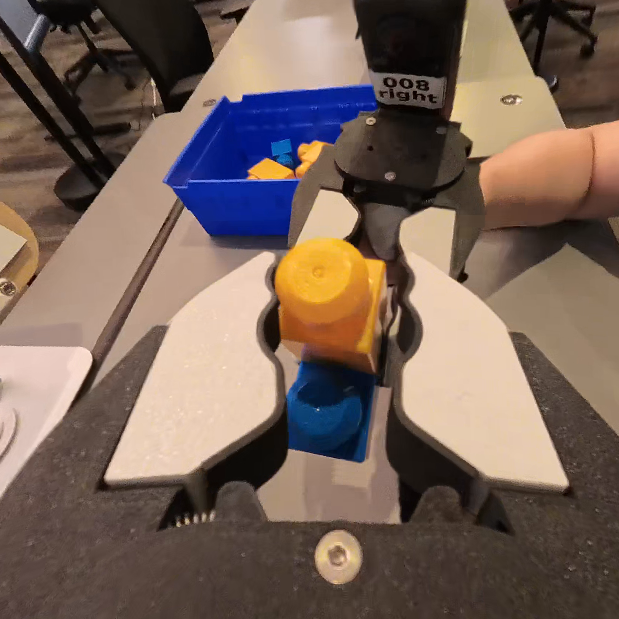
| lens-to-spot at pixel [178, 286] distance | 522 mm |
| lens-to-blue block at pixel [326, 416] distance | 129 mm |
| lens-to-grey table at pixel [559, 320] distance | 376 mm |
| lens-to-blue bin at pixel [230, 198] distance | 482 mm |
| lens-to-orange block at pixel [321, 299] distance | 108 mm |
| lens-to-spot at pixel [72, 107] distance | 2279 mm |
| the spot at pixel [413, 234] observed depth | 188 mm |
